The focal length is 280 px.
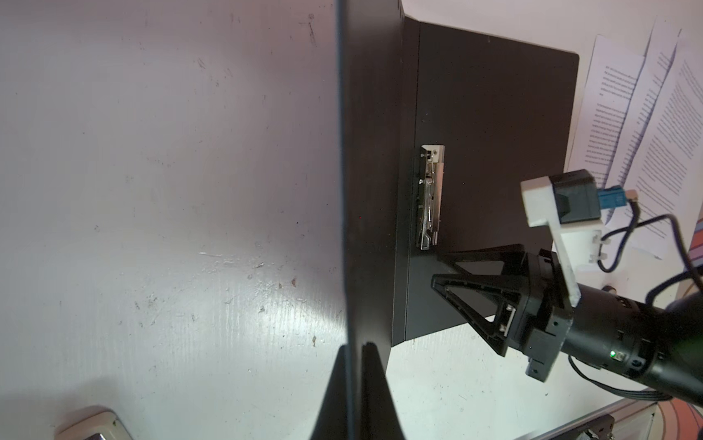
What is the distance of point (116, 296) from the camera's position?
20.3 centimetres

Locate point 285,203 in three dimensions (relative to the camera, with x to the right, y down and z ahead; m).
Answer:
(-0.056, -0.014, 0.236)

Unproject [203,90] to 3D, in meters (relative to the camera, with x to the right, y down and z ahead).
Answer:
(-0.108, -0.088, 0.196)

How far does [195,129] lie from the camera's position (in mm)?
199

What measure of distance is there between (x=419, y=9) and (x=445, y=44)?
0.127ft

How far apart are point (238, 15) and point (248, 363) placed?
266mm

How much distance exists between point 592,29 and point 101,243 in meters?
0.551

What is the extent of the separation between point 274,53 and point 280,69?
0.43 inches

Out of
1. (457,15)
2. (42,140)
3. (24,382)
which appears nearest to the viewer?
(42,140)

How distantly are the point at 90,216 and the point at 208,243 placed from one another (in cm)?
7.4

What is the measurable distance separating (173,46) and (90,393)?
9.63 inches

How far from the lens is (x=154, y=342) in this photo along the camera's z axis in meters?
0.220

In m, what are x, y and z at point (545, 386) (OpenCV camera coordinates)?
(0.311, 0.249, 0.460)

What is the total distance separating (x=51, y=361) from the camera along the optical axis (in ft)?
0.645

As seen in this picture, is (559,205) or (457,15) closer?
(559,205)

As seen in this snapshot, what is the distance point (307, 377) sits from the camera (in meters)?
0.281

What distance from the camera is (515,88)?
0.308 meters

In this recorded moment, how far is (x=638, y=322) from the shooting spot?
22.0cm

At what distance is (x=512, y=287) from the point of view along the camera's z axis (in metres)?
0.235

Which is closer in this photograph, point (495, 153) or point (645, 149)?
point (495, 153)

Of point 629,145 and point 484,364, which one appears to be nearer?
point 484,364

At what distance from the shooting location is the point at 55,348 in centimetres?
19.6

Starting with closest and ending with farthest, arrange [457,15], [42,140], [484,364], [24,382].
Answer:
[42,140]
[24,382]
[457,15]
[484,364]
